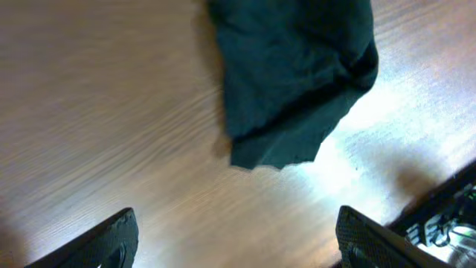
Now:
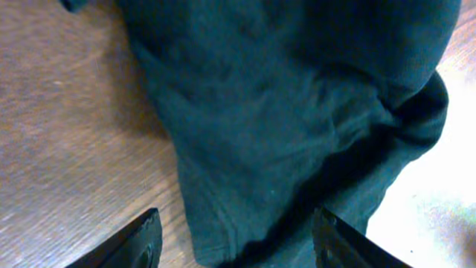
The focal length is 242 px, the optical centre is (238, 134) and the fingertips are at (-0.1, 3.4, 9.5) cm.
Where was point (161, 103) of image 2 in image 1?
[222, 45]
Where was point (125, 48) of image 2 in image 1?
[207, 15]
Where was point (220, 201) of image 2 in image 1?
[242, 103]
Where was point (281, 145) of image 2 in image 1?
[278, 79]
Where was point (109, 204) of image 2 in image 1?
[187, 95]
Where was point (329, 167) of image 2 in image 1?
[305, 96]
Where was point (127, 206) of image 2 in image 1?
[195, 97]
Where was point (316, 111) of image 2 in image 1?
[301, 62]
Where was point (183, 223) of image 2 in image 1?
[221, 112]
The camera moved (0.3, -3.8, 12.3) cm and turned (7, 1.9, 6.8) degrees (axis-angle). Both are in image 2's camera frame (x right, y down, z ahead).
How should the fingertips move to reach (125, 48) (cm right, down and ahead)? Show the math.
Match in image 1: (207, 15)
Lens distortion: small
Corrected for the turn = (207, 15) rotated by (-7, -1.9, -6.8) degrees = (189, 54)
Parallax in x = 189 − 125 = 64 px
Pixels from centre = 189 − 238 = -49 px
Depth = (focal length × move right − pixels from centre × move ahead) ÷ parallax = (242 × 0.3 − (-49) × 12.3) ÷ 64 = (72.6 − (-602.7)) ÷ 64 = 675.3 ÷ 64 = 10.6 cm
Right of the camera = (x − centre x) × depth ÷ focal length = (125 − 238) × 10.6 ÷ 242 = -4.9 cm
Down from the camera = (y − centre y) × depth ÷ focal length = (48 − 134) × 10.6 ÷ 242 = -3.8 cm
From the fingertips = (right, down, depth) − fingertips = (-4.9, -3.8, 10.6) − (-0.1, 3.4, 9.5) = (-4.8, -7.2, 1.1) cm
Would the fingertips close on that exact spot? no
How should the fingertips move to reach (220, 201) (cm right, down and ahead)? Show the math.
Match in image 1: (242, 103)
Lens distortion: small
Corrected for the turn = (242, 103) rotated by (-7, -1.9, -6.8) degrees = (232, 133)
Parallax in y = 133 − 201 = -68 px
Pixels from centre = 133 − 134 = -1 px
Depth = (focal length × move down − pixels from centre × move ahead) ÷ parallax = (242 × (-3.8) − (-1) × 12.3) ÷ (-68) = (-919.6 − (-12.3)) ÷ (-68) = -907.3 ÷ (-68) = 13.3 cm
Right of the camera = (x − centre x) × depth ÷ focal length = (220 − 238) × 13.3 ÷ 242 = -1.0 cm
Down from the camera = (y − centre y) × depth ÷ focal length = (201 − 134) × 13.3 ÷ 242 = 3.7 cm
From the fingertips = (right, down, depth) − fingertips = (-1.0, 3.7, 13.3) − (-0.1, 3.4, 9.5) = (-0.9, 0.3, 3.8) cm
Would the fingertips close on that exact spot? no
